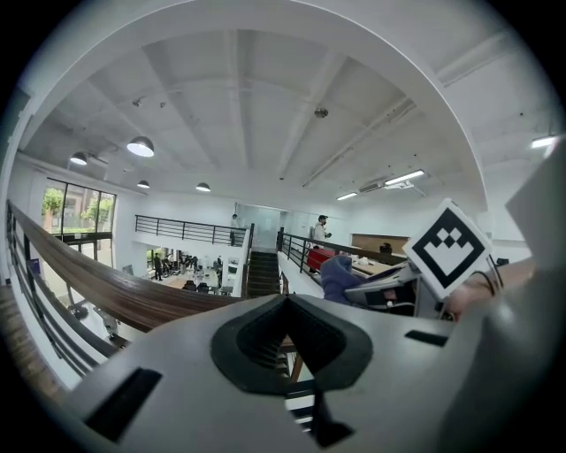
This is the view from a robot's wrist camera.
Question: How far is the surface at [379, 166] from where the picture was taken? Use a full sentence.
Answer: In this image, the depth of the surface at [379, 166] is roughly 135.5 in.

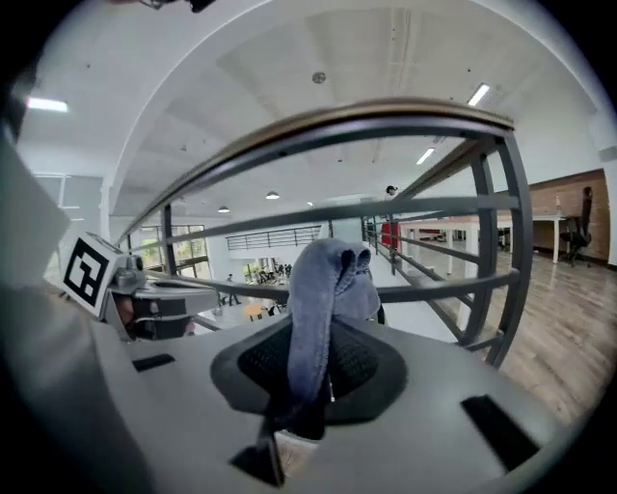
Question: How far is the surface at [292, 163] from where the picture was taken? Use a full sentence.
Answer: In this image, the depth of the surface at [292, 163] is roughly 223.4 in.

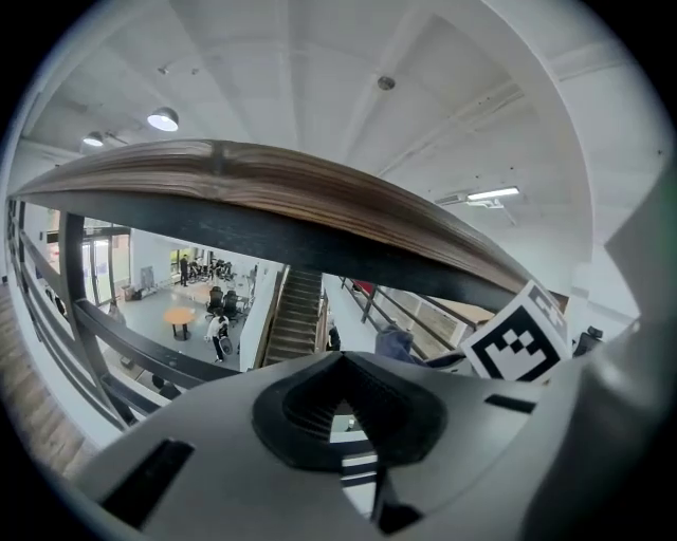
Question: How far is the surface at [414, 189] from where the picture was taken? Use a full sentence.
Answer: In this image, the depth of the surface at [414, 189] is roughly 185.0 in.

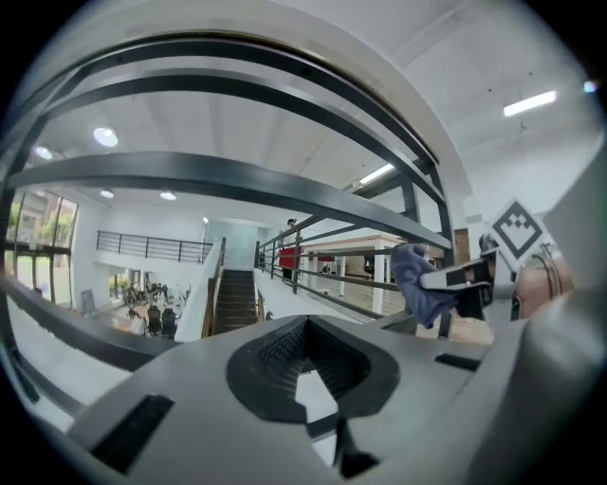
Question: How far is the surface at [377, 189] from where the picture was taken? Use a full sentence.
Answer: In this image, the depth of the surface at [377, 189] is roughly 30.7 in.

